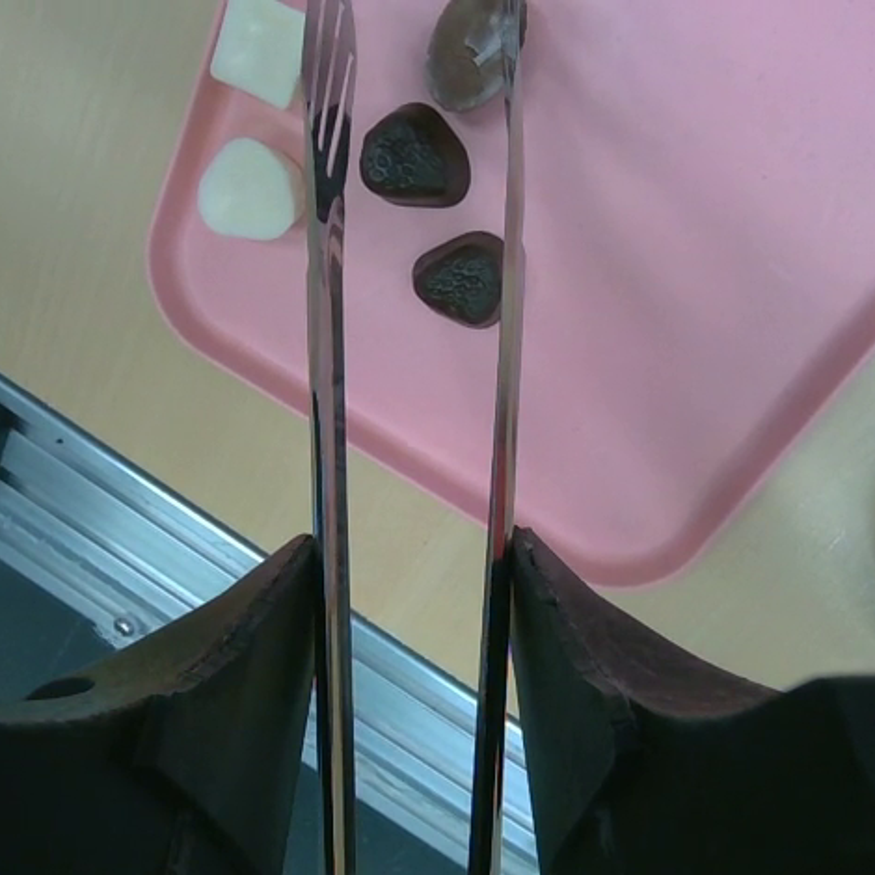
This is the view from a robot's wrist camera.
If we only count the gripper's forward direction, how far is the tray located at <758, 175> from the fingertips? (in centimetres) 11.4 cm.
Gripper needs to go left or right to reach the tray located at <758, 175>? Right.
